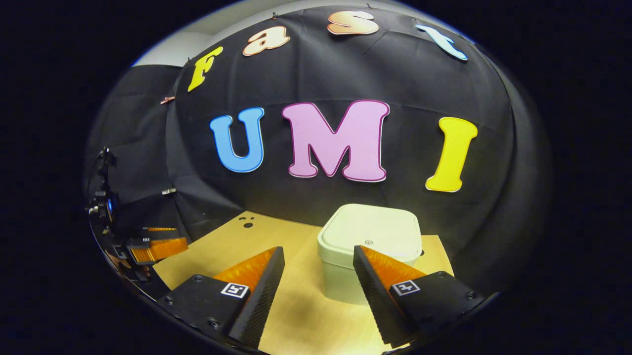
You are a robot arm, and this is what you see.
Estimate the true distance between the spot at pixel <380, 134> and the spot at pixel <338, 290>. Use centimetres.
~49.2 centimetres
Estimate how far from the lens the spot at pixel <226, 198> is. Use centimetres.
~85.4 centimetres
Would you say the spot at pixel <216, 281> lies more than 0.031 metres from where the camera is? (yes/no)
yes
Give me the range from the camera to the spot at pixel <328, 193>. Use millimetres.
~597 millimetres
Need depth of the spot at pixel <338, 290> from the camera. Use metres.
~0.287 metres
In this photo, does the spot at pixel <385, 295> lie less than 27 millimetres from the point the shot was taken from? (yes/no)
no
